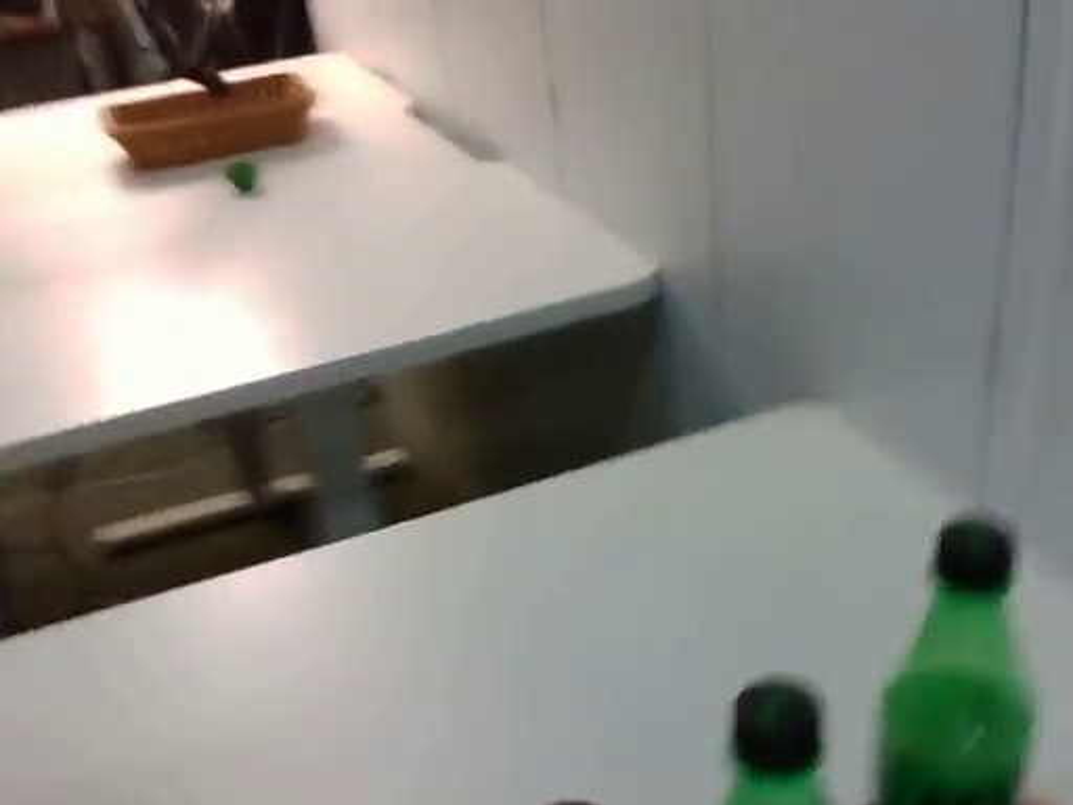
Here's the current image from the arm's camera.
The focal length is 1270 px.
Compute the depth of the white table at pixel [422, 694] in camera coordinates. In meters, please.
0.80 m.
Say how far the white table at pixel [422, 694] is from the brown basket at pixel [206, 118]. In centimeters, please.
131 cm.
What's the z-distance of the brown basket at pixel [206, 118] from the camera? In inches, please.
71 in.
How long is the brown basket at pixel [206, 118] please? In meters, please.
0.26 m.
